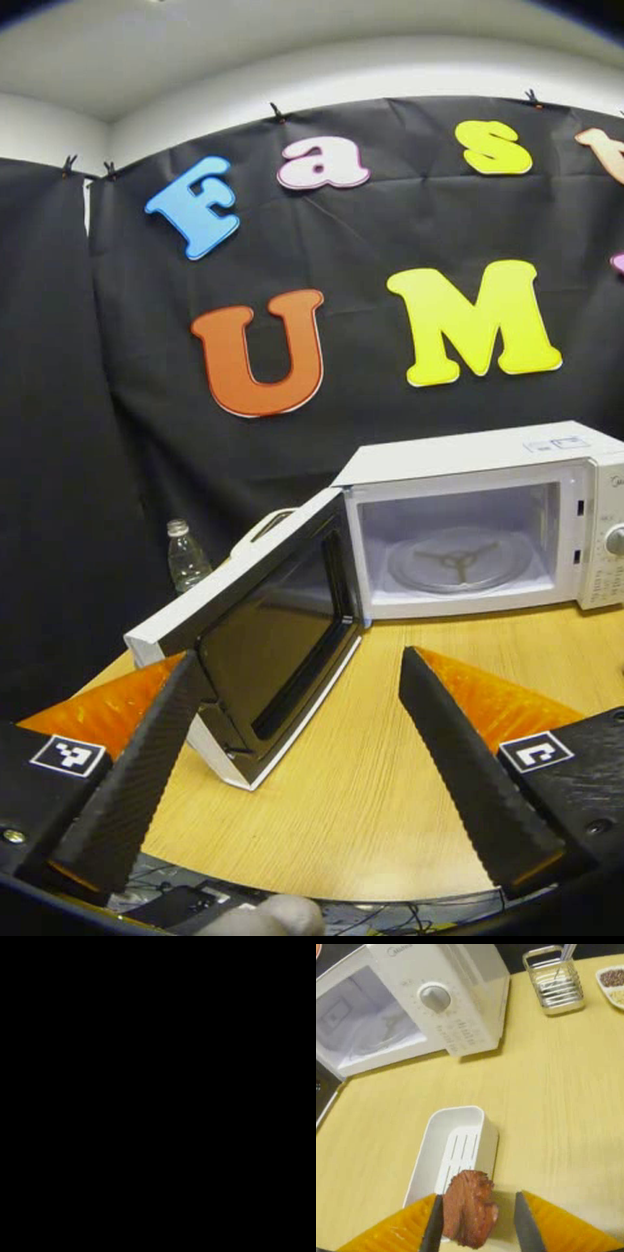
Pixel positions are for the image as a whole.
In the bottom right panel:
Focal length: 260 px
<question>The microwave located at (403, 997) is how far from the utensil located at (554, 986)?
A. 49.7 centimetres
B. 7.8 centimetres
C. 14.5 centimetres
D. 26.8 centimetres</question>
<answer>D.</answer>
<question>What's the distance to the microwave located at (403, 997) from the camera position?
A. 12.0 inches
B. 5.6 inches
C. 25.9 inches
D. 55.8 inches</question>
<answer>A.</answer>
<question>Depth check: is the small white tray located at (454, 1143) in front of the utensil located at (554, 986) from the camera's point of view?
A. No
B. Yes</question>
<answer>B.</answer>
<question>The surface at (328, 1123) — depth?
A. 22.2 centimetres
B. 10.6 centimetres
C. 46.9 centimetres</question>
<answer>C.</answer>
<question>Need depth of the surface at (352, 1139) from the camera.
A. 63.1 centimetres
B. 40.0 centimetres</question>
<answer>B.</answer>
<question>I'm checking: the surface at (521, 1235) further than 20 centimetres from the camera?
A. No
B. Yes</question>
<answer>A.</answer>
